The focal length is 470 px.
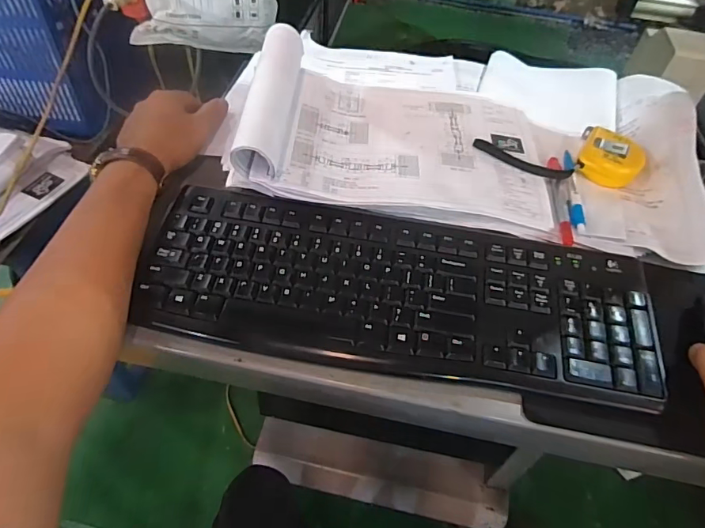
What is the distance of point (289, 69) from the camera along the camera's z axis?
1.582 ft

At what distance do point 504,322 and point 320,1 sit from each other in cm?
229.4

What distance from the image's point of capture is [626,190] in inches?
20.00

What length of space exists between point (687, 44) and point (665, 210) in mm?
1044

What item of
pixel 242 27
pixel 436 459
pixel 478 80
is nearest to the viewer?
pixel 478 80

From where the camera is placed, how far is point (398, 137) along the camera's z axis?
49.9cm

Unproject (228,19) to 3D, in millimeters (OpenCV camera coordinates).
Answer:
(-188, -371, 704)

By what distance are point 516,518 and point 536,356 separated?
1104 mm

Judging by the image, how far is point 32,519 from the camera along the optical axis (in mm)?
293

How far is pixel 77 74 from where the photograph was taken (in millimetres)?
886

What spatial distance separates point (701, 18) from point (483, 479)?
172.4 cm

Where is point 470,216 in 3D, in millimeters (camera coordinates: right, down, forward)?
(112, -45, 443)

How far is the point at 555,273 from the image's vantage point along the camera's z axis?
1.355ft

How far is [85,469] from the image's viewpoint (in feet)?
3.891

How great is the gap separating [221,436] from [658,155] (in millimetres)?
1266

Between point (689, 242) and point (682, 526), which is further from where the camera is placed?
point (682, 526)

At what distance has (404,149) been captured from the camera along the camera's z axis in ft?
1.600

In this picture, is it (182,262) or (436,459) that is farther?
(436,459)

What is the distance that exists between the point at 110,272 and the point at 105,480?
108.9 cm

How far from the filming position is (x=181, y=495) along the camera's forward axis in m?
1.255

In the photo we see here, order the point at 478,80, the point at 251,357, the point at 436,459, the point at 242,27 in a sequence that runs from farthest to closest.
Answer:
1. the point at 436,459
2. the point at 242,27
3. the point at 478,80
4. the point at 251,357

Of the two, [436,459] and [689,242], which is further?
[436,459]

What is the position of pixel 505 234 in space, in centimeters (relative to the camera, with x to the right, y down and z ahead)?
(14.5, -2.8, 44.1)
